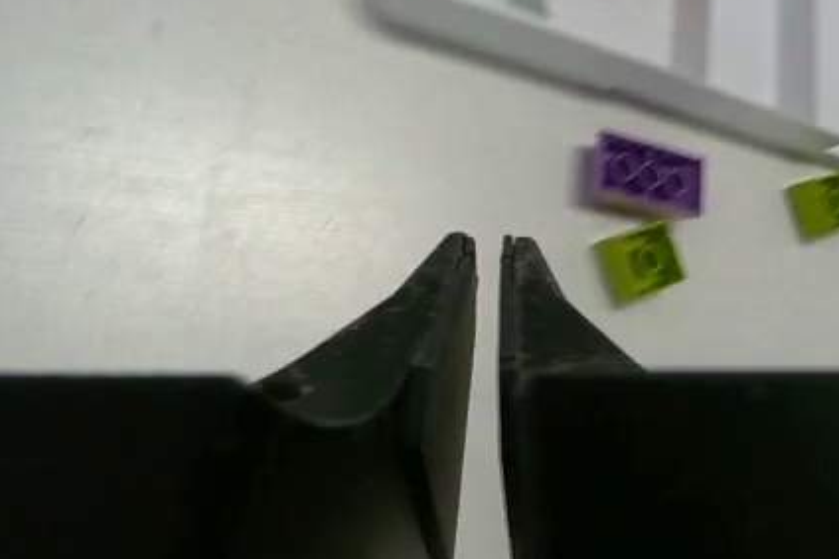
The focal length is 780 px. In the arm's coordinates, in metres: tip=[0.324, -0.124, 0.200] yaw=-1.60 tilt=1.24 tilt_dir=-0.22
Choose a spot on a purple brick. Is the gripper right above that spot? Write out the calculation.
Purple brick: pixel (638, 176)
Going straight down, the gripper lands at: (274, 333)
Gap right in the image: about 0.164 m
Gap up in the image: about 0.083 m
Image right, in the arm's axes = (cos(yaw), sin(yaw)) = (cos(-1.60), sin(-1.60)) = (-0.029, -1.000)
Image up, in the arm's axes = (-sin(yaw), cos(yaw)) = (1.000, -0.029)
Move = gap right * image right + gap up * image up = 0.164 * (-0.029, -1.000) + 0.083 * (1.000, -0.029) = (0.078, -0.166) m
Target = tip + move = (0.324, -0.124) + (0.078, -0.166) = (0.402, -0.290) m
Length of the move = sqrt(0.078^2 + (-0.166)^2) = 0.183 m
Lined up (within 0.02 m)? 0.183 >= 0.02, so no
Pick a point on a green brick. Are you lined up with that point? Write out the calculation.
Green brick: pixel (638, 257)
Going straight down, the gripper lands at: (274, 333)
Gap right in the image: about 0.164 m
Gap up in the image: about 0.043 m
Image right, in the arm's axes = (cos(yaw), sin(yaw)) = (cos(-1.60), sin(-1.60)) = (-0.029, -1.000)
Image up, in the arm's axes = (-sin(yaw), cos(yaw)) = (1.000, -0.029)
Move = gap right * image right + gap up * image up = 0.164 * (-0.029, -1.000) + 0.043 * (1.000, -0.029) = (0.038, -0.165) m
Target = tip + move = (0.324, -0.124) + (0.038, -0.165) = (0.362, -0.289) m
Length of the move = sqrt(0.038^2 + (-0.165)^2) = 0.169 m
Lined up (within 0.02 m)? 0.169 >= 0.02, so no
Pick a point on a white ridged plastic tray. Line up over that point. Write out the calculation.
White ridged plastic tray: pixel (764, 34)
Going straight down, the gripper lands at: (274, 333)
Gap right in the image: about 0.274 m
Gap up in the image: about 0.194 m
Image right, in the arm's axes = (cos(yaw), sin(yaw)) = (cos(-1.60), sin(-1.60)) = (-0.029, -1.000)
Image up, in the arm's axes = (-sin(yaw), cos(yaw)) = (1.000, -0.029)
Move = gap right * image right + gap up * image up = 0.274 * (-0.029, -1.000) + 0.194 * (1.000, -0.029) = (0.186, -0.280) m
Target = tip + move = (0.324, -0.124) + (0.186, -0.280) = (0.510, -0.404) m
Length of the move = sqrt(0.186^2 + (-0.280)^2) = 0.336 m
Lined up to begin with (within 0.02 m)? 0.336 >= 0.02, so no
